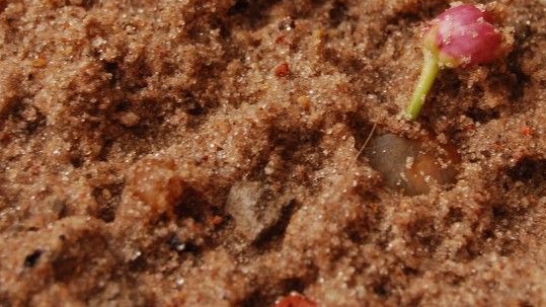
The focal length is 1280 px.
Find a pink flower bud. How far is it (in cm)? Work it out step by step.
Pixel: (454, 47)
Edge pixels: (404, 112), (485, 10)
Apparent span = sqrt((485 - 404)^2 + (112 - 10)^2) = 130 px
Physical span: about 1.0 cm
Depth = focal length * physical span / apparent span = 1280 * 1.0 / 130 = 9.8 cm
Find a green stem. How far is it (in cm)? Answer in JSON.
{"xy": [423, 84], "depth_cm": 9.8}
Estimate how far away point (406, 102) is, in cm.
9.9
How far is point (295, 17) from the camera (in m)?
0.104
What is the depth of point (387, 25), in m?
0.104
